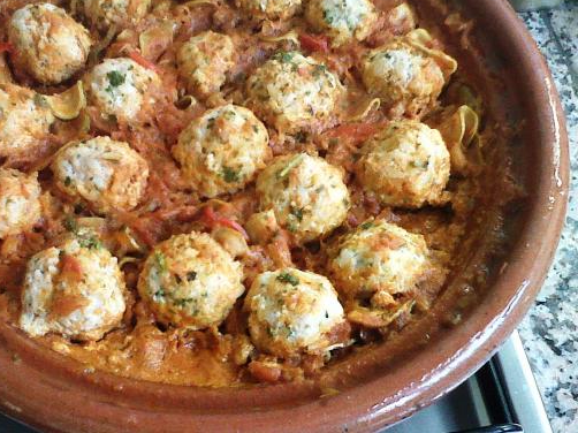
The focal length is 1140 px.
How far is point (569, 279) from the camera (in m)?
0.610
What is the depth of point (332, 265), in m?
0.528
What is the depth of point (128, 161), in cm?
54.5
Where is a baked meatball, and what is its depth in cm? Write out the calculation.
Location: (190, 281)
Edge pixels: (139, 278), (242, 286)
Size in pixels = sqrt((242 - 139)**2 + (286 - 278)**2) = 103 px
Real size ~ 4.6 cm
Depth = focal length * real size / size in pixels = 1140 * 4.6 / 103 = 50.9 cm
